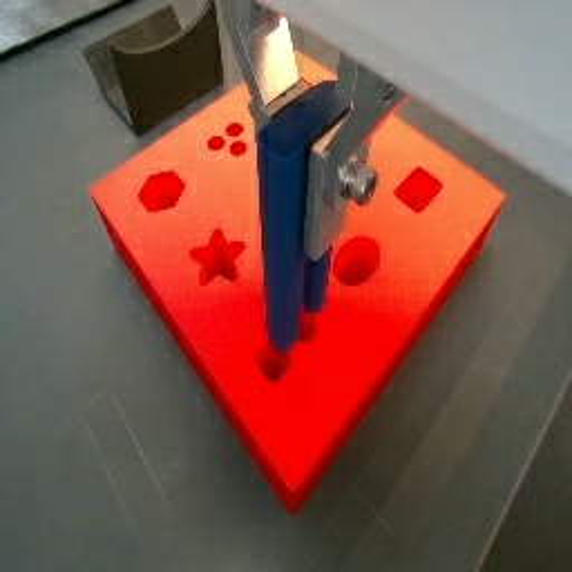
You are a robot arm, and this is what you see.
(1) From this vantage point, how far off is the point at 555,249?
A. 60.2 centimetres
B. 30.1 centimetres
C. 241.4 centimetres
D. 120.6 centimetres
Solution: B.
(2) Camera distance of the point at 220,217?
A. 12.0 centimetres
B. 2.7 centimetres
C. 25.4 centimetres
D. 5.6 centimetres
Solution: C.
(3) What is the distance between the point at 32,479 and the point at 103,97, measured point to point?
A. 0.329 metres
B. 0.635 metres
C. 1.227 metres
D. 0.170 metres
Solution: A.
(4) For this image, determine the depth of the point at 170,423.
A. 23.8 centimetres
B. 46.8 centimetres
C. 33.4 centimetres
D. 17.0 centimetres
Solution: A.
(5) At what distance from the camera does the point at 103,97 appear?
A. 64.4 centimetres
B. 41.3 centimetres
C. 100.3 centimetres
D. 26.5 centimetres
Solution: B.
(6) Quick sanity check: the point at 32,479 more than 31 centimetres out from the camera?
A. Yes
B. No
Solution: B.
